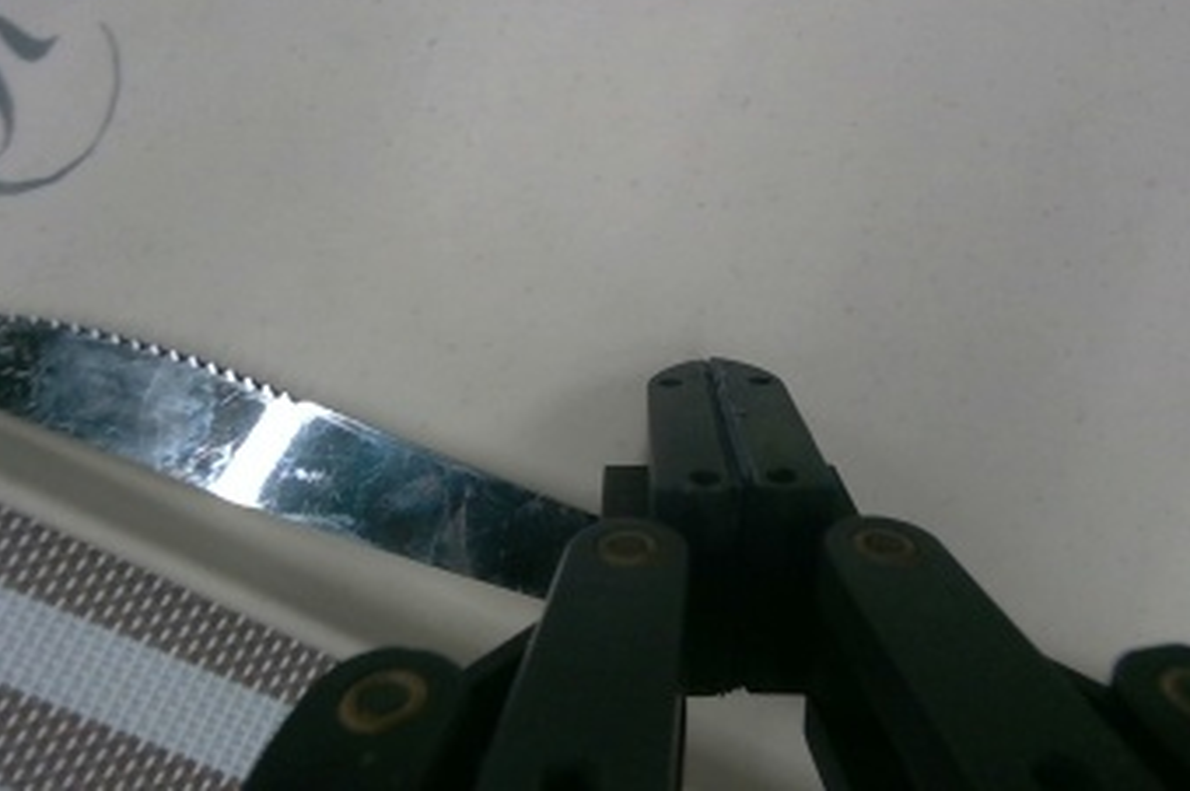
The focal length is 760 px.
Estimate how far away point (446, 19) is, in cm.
10.9
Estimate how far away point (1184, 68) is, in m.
0.129
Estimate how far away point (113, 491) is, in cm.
10.0
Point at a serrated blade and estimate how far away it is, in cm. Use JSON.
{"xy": [288, 460], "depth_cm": 10.3}
